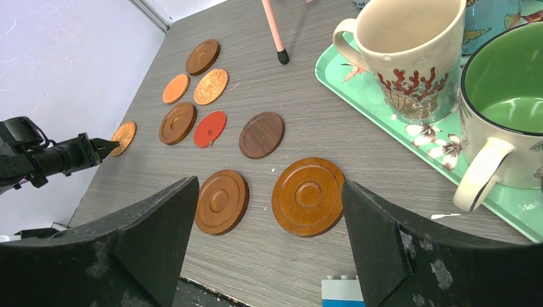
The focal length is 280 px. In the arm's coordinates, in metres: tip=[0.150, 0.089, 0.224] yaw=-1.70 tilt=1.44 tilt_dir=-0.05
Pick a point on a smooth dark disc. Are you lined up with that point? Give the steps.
Smooth dark disc: at (261, 134)
Spot straight below the gripper: (372, 253)
Offset right in the image ≈ -0.147 m
Offset up in the image ≈ 0.209 m
Image right, in the arm's axes = (cos(yaw), sin(yaw)) = (cos(-1.70), sin(-1.70)) = (-0.129, -0.992)
Image up, in the arm's axes = (-sin(yaw), cos(yaw)) = (0.992, -0.129)
Move = offset right × image right + offset up × image up = -0.147 × (-0.129, -0.992) + 0.209 × (0.992, -0.129) = (0.226, 0.119) m
Goal = tip + move = (0.150, 0.089) + (0.226, 0.119) = (0.376, 0.208) m
Length of the move = √(0.226² + 0.119²) = 0.255 m
Lined up (within 0.02 m)? 0.255 ≥ 0.02, so no
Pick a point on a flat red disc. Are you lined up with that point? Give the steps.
Flat red disc: at (210, 128)
Spot straight below the gripper: (372, 253)
Offset right in the image ≈ -0.273 m
Offset up in the image ≈ 0.271 m
Image right, in the arm's axes = (cos(yaw), sin(yaw)) = (cos(-1.70), sin(-1.70)) = (-0.129, -0.992)
Image up, in the arm's axes = (-sin(yaw), cos(yaw)) = (0.992, -0.129)
Move = offset right × image right + offset up × image up = -0.273 × (-0.129, -0.992) + 0.271 × (0.992, -0.129) = (0.304, 0.236) m
Goal = tip + move = (0.150, 0.089) + (0.304, 0.236) = (0.454, 0.325) m
Length of the move = √(0.304² + 0.236²) = 0.385 m
Lined up (within 0.02 m)? 0.385 ≥ 0.02, so no
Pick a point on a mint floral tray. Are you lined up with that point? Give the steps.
Mint floral tray: at (358, 83)
Spot straight below the gripper: (372, 253)
Offset right in the image ≈ 0.025 m, after correcting for the viewing angle (in raw pixels, the point is left of the landing spot)
Offset up in the image ≈ 0.242 m
Image right, in the arm's axes = (cos(yaw), sin(yaw)) = (cos(-1.70), sin(-1.70)) = (-0.129, -0.992)
Image up, in the arm's axes = (-sin(yaw), cos(yaw)) = (0.992, -0.129)
Move = offset right × image right + offset up × image up = 0.025 × (-0.129, -0.992) + 0.242 × (0.992, -0.129) = (0.237, -0.056) m
Goal = tip + move = (0.150, 0.089) + (0.237, -0.056) = (0.387, 0.033) m
Length of the move = √(0.237² + (-0.056)²) = 0.244 m
Lined up (within 0.02 m)? 0.244 ≥ 0.02, so no
